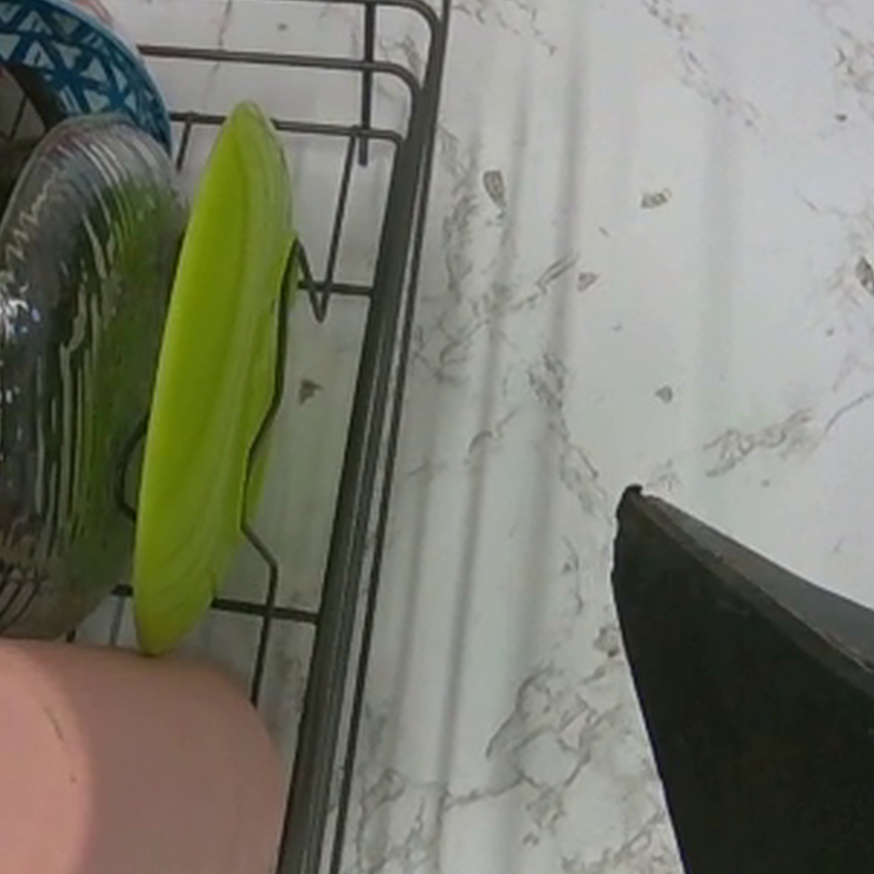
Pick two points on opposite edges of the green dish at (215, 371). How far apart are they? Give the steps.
True size ~ 13.7 cm
Edge pixels: (176, 645), (256, 109)
Apparent size = sqrt((256 - 176)**2 + (645 - 109)**2) = 542 px
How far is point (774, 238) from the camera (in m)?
0.387
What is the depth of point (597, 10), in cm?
42.8
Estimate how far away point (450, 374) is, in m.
0.384
